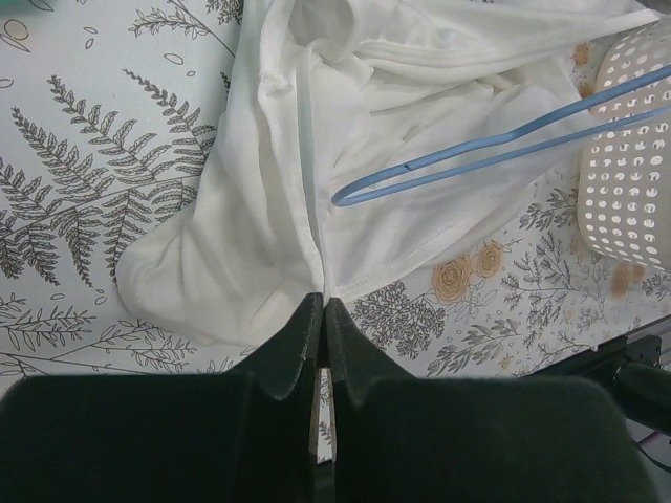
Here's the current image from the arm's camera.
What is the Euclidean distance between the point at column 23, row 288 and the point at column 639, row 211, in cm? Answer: 39.1 cm
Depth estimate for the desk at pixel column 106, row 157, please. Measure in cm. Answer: 18.0 cm
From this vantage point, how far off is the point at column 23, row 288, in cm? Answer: 17.2 cm
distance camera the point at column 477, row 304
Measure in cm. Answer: 32.2 cm
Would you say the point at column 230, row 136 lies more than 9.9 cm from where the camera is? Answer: Yes
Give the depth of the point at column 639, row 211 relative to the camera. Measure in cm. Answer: 30.7 cm
